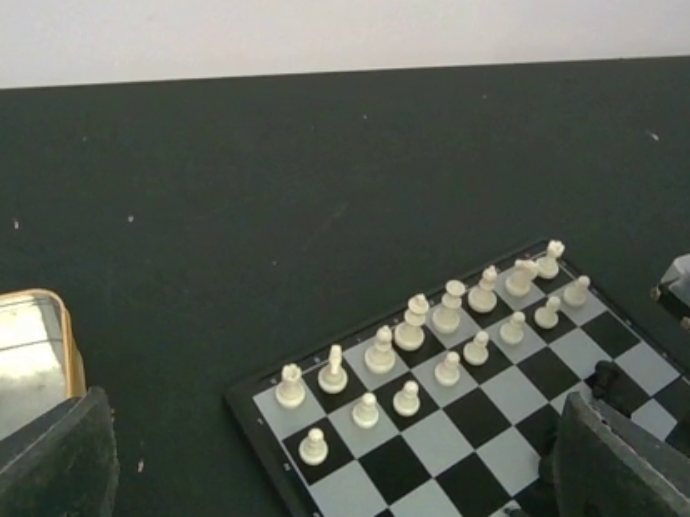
Question: Which way should you move, and how far in each direction, so you point directly at the board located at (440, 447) in m?
Answer: 0.058m right and 0.218m down.

Question: if the hand moves 0.1m straight ahead, does it still fall short of the board
(yes/no)
Answer: Yes.

